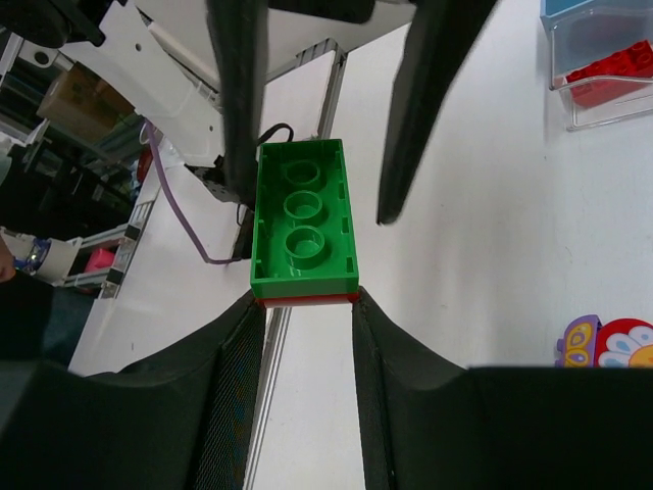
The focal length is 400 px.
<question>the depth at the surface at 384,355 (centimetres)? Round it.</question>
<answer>8 cm.</answer>
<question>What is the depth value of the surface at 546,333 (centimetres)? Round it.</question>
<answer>32 cm.</answer>
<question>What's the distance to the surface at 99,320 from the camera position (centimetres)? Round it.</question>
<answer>87 cm.</answer>
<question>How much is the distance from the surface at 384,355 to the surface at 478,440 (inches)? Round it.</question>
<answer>2 in.</answer>
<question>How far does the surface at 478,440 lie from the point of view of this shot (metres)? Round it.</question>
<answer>0.04 m.</answer>
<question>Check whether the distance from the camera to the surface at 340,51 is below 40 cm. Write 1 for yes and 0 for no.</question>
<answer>0</answer>
